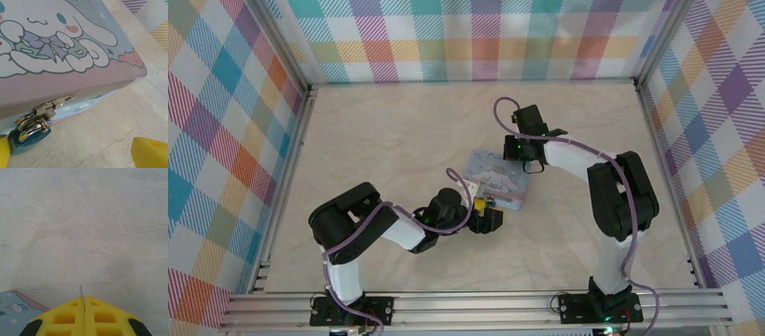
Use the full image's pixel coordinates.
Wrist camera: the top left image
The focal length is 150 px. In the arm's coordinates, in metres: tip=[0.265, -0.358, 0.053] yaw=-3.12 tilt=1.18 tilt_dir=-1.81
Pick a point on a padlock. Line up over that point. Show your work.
Padlock: at (31, 134)
Where the gripper would land: (47, 156)
Error right in the picture ≈ -0.027 m
Error up in the picture ≈ 0.002 m
Picture right, in the arm's axes = (cos(yaw), sin(yaw)) = (cos(-3.12), sin(-3.12)) = (-1.000, -0.022)
Picture up, in the arm's axes = (-sin(yaw), cos(yaw)) = (0.022, -1.000)
Move = error right · picture right + error up · picture up = -0.027 · (-1.000, -0.022) + 0.002 · (0.022, -1.000) = (0.027, -0.001) m
Target = tip + move = (0.265, -0.358) + (0.027, -0.001) = (0.292, -0.359) m
Length of the move = √(0.027² + (-0.001)²) = 0.027 m
Lined up before the move (within 0.02 m)? 0.027 ≥ 0.02, so no
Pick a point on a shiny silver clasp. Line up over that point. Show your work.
Shiny silver clasp: at (52, 106)
Where the gripper would land: (47, 156)
Error right in the picture ≈ -0.026 m (measured in the arm's xy plane; from this camera angle, the point appears right of the landing spot)
Error up in the picture ≈ 0.008 m
Picture right, in the arm's axes = (cos(yaw), sin(yaw)) = (cos(-3.12), sin(-3.12)) = (-1.000, -0.022)
Picture up, in the arm's axes = (-sin(yaw), cos(yaw)) = (0.022, -1.000)
Move = error right · picture right + error up · picture up = -0.026 · (-1.000, -0.022) + 0.008 · (0.022, -1.000) = (0.026, -0.007) m
Target = tip + move = (0.265, -0.358) + (0.026, -0.007) = (0.291, -0.365) m
Length of the move = √(0.026² + (-0.007)²) = 0.027 m
Lined up before the move (within 0.02 m)? 0.027 ≥ 0.02, so no
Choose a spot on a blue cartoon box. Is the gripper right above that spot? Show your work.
Blue cartoon box: at (63, 55)
Where the gripper would land: (47, 156)
Error right in the picture ≈ -0.028 m (measured in the arm's xy plane; from this camera angle, the point appears right of the landing spot)
Error up in the picture ≈ 0.026 m
Picture right, in the arm's axes = (cos(yaw), sin(yaw)) = (cos(-3.12), sin(-3.12)) = (-1.000, -0.022)
Picture up, in the arm's axes = (-sin(yaw), cos(yaw)) = (0.022, -1.000)
Move = error right · picture right + error up · picture up = -0.028 · (-1.000, -0.022) + 0.026 · (0.022, -1.000) = (0.029, -0.025) m
Target = tip + move = (0.265, -0.358) + (0.029, -0.025) = (0.294, -0.383) m
Length of the move = √(0.029² + (-0.025)²) = 0.038 m
Lined up (within 0.02 m)? 0.038 ≥ 0.02, so no
